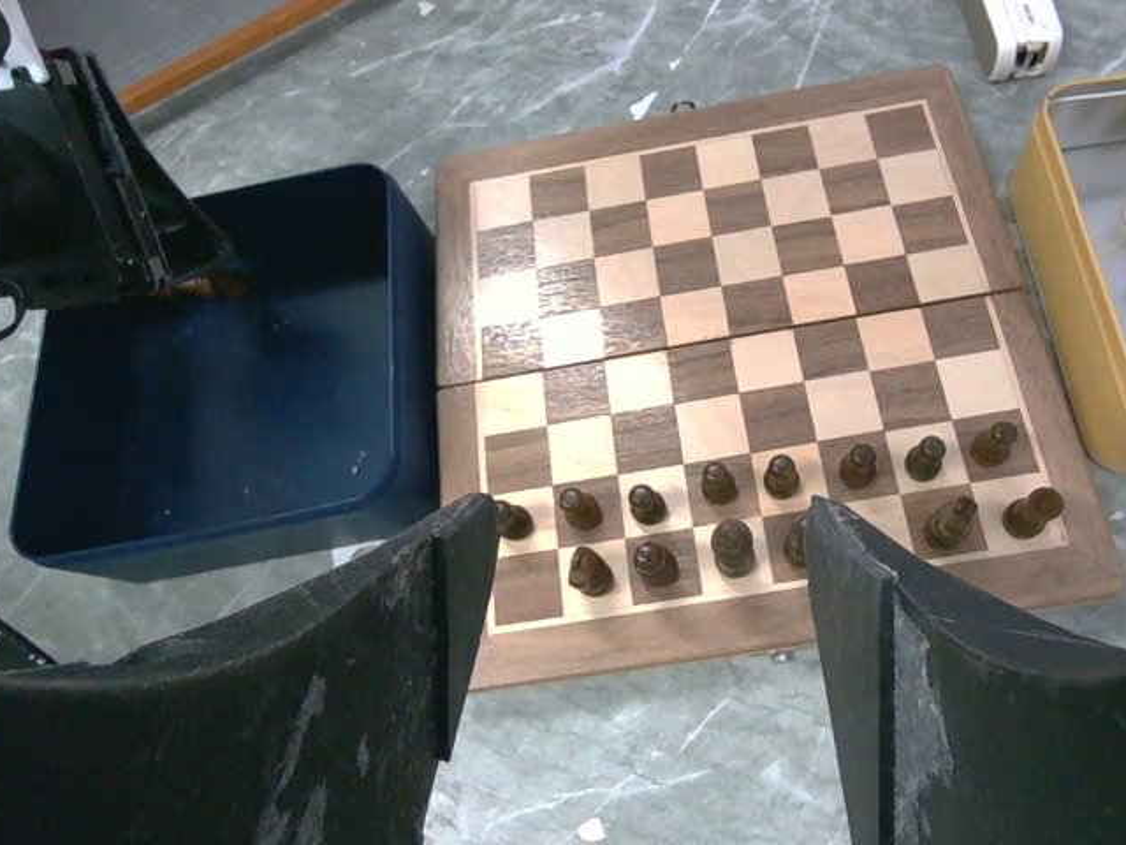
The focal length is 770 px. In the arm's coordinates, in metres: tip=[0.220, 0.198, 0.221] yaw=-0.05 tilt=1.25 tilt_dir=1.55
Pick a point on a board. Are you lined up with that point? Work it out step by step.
Board: at (729, 280)
Spot straight below the gripper: (713, 626)
Error right in the picture ~ 0.012 m
Error up in the picture ~ 0.166 m
Picture right, in the arm's axes = (cos(yaw), sin(yaw)) = (cos(-0.05), sin(-0.05)) = (0.999, -0.050)
Picture up, in the arm's axes = (-sin(yaw), cos(yaw)) = (0.050, 0.999)
Move = error right * picture right + error up * picture up = 0.012 * (0.999, -0.050) + 0.166 * (0.050, 0.999) = (0.020, 0.165) m
Target = tip + move = (0.220, 0.198) + (0.020, 0.165) = (0.240, 0.363) m
Distance to move = sqrt(0.020**2 + 0.165**2) = 0.166 m
Lined up (within 0.02 m)? 0.166 >= 0.02, so no
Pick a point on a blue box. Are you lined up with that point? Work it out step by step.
Blue box: at (233, 435)
Spot straight below the gripper: (713, 626)
Error right in the picture ~ -0.257 m
Error up in the picture ~ 0.104 m
Picture right, in the arm's axes = (cos(yaw), sin(yaw)) = (cos(-0.05), sin(-0.05)) = (0.999, -0.050)
Picture up, in the arm's axes = (-sin(yaw), cos(yaw)) = (0.050, 0.999)
Move = error right * picture right + error up * picture up = -0.257 * (0.999, -0.050) + 0.104 * (0.050, 0.999) = (-0.252, 0.117) m
Target = tip + move = (0.220, 0.198) + (-0.252, 0.117) = (-0.032, 0.315) m
Distance to move = sqrt((-0.252)**2 + 0.117**2) = 0.278 m
Lined up (within 0.02 m)? 0.278 >= 0.02, so no
